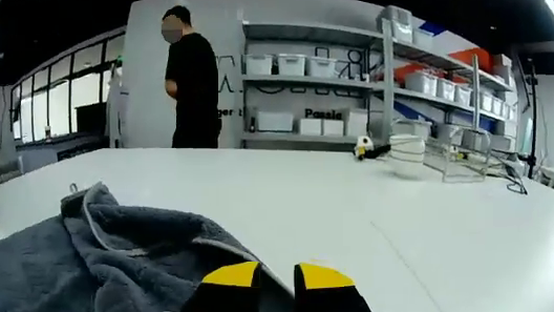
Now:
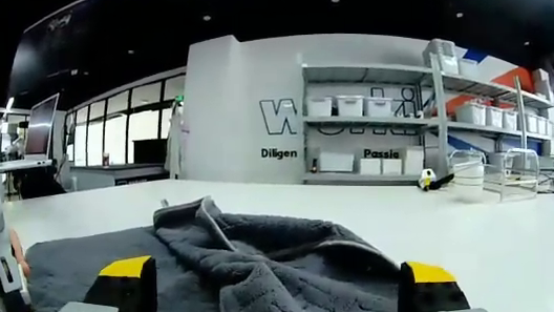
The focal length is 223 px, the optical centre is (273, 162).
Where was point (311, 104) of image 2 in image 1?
[250, 62]
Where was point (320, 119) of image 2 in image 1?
[259, 77]
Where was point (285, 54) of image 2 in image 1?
[229, 10]
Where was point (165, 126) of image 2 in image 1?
[105, 89]
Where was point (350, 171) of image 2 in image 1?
[290, 131]
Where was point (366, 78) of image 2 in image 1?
[311, 37]
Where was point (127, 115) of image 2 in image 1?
[69, 80]
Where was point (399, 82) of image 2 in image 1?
[346, 44]
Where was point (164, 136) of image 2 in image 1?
[104, 99]
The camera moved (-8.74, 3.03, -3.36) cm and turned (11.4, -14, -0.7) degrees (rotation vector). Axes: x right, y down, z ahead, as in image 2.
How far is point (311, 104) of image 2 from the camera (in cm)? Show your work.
In image 1: (250, 62)
Lens distortion: too large to triangulate
Estimated depth ≈ 225.6 cm
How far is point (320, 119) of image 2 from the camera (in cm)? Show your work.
In image 1: (259, 77)
Lens distortion: small
Corrected for the turn = (259, 77) rotated by (-11.4, 14, 0.7) degrees = (314, 124)
Parallax in x = 314 - 320 = -6 px, too small to triangulate
Estimated depth ≈ 215.3 cm
